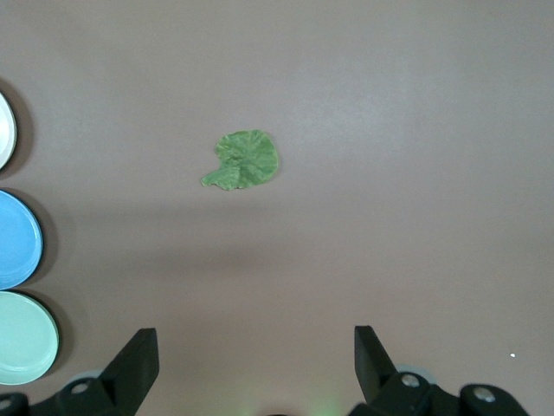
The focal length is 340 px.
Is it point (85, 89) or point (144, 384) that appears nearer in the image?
point (144, 384)

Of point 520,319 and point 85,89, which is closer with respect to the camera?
point 85,89

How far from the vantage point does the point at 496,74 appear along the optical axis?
58.0cm

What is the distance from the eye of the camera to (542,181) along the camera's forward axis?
1.991 feet

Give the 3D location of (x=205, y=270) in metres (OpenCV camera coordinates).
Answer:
(-0.142, 0.119, 0.647)

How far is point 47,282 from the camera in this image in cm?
65.8

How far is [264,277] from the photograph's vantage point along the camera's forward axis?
647 millimetres

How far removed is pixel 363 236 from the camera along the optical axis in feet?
2.068

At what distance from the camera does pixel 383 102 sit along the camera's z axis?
0.592 metres

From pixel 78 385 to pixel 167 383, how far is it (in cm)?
68.0

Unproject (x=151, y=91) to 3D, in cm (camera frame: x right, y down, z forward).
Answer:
(-22.9, -21.1, 59.7)

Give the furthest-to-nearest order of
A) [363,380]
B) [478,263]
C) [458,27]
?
[478,263]
[458,27]
[363,380]

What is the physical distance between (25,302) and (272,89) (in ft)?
2.042

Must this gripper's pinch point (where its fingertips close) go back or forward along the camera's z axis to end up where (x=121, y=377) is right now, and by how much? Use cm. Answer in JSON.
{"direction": "back", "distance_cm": 4.8}

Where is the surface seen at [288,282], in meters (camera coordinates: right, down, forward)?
(0.019, 0.140, 0.647)

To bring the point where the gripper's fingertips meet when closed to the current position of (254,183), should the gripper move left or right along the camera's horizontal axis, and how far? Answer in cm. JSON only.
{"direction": "left", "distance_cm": 3.5}

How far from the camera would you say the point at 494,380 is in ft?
2.205

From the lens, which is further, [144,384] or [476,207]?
[476,207]

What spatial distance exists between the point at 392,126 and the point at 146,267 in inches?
20.90

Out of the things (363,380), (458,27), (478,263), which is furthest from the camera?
(478,263)

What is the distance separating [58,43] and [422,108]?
0.655 metres

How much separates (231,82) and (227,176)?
0.166 m

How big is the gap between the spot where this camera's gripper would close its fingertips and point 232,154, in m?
0.480

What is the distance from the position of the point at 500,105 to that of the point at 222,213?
1.757ft

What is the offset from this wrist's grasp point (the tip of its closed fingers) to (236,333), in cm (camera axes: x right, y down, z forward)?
(-7.3, 18.7, 50.2)

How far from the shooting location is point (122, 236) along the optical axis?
64.0 centimetres

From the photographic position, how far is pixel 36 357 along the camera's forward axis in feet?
2.188
